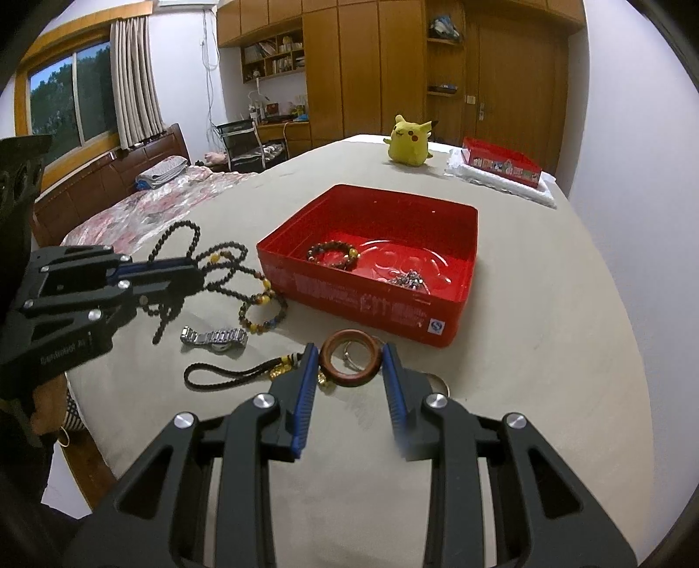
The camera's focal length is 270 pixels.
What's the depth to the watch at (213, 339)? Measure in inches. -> Depth: 10.9 in.
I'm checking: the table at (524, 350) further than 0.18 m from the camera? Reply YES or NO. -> YES.
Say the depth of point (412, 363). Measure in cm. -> The depth is 25.8 cm.
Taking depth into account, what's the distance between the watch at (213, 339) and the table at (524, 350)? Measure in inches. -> Approximately 14.1 in.
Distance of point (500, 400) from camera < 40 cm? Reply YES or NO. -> YES.
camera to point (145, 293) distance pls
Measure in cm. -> Around 10.8 cm.
